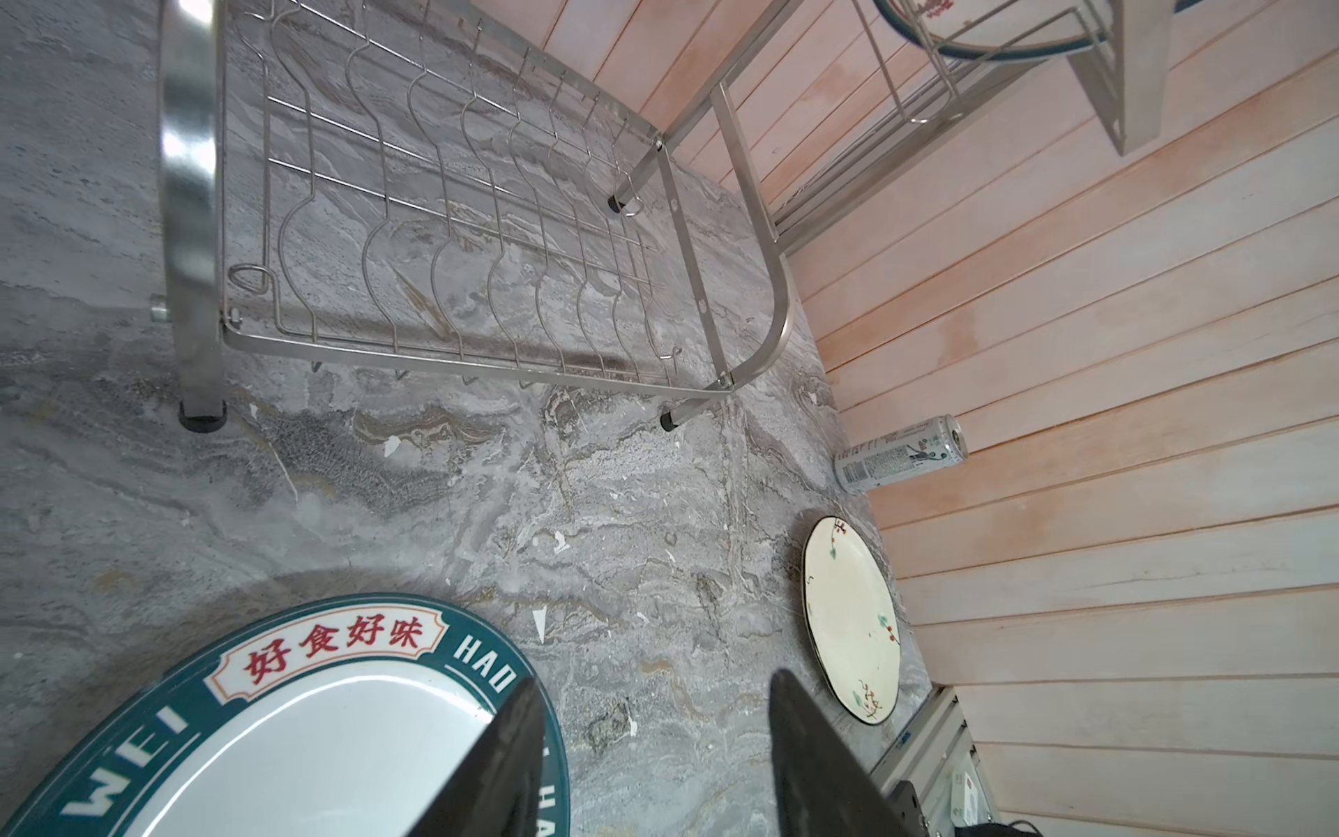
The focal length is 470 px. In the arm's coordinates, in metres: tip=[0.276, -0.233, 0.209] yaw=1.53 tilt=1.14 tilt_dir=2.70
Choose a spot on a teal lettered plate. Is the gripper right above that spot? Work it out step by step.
Teal lettered plate: pixel (291, 723)
Spot straight below the gripper: (381, 717)
Error right in the picture ≈ -0.035 m
Error up in the picture ≈ -0.001 m
Picture right, in the arm's axes = (cos(yaw), sin(yaw)) = (cos(1.53), sin(1.53)) = (0.041, 0.999)
Picture up, in the arm's axes = (-sin(yaw), cos(yaw)) = (-0.999, 0.041)
Move = error right × picture right + error up × picture up = -0.035 × (0.041, 0.999) + (-0.001) × (-0.999, 0.041) = (0.000, -0.035) m
New position = tip + move = (0.276, -0.233) + (0.000, -0.035) = (0.276, -0.268) m
Distance to move = √(0.000² + (-0.035)²) = 0.035 m
Lined up (within 0.02 m)? 0.035 ≥ 0.02, so no
